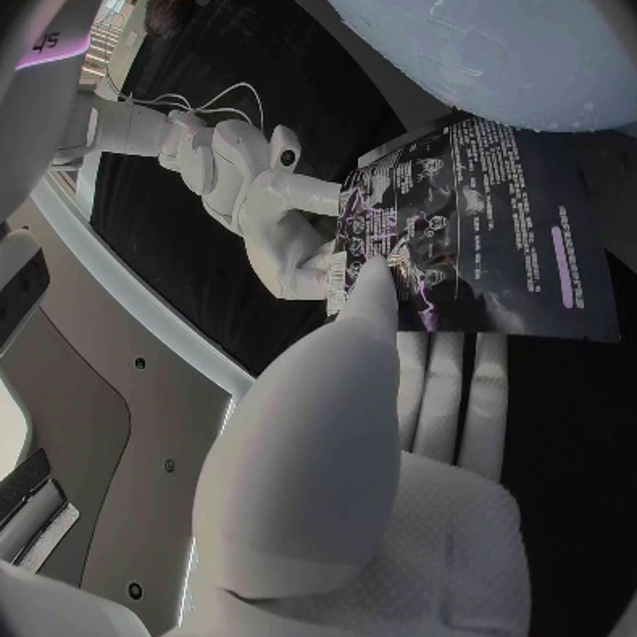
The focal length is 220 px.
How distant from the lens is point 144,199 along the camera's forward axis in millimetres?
1068

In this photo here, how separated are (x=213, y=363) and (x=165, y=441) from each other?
1.958 ft

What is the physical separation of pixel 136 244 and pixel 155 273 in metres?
0.230

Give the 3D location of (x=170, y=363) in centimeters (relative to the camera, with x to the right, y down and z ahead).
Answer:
(-100.5, 23.0, 126.7)

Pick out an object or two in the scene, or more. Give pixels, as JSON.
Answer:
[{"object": "dark printed packet", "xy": [487, 221]}]

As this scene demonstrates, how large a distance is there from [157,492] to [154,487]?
0.027 meters

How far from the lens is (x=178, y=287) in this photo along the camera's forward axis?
1379 millimetres

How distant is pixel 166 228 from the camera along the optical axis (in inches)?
45.95

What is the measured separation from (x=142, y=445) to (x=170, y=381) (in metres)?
0.388

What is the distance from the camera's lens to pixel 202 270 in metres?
1.301

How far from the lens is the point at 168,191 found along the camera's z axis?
1048mm

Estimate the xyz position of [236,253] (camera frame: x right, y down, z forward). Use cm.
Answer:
(-48.8, -31.0, 122.9)

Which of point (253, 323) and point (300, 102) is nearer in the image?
point (300, 102)

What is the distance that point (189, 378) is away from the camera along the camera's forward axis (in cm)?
133.1

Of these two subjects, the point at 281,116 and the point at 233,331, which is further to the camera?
the point at 233,331

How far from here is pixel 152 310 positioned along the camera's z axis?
4.347ft

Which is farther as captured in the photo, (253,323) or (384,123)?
(253,323)

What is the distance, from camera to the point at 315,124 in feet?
2.881
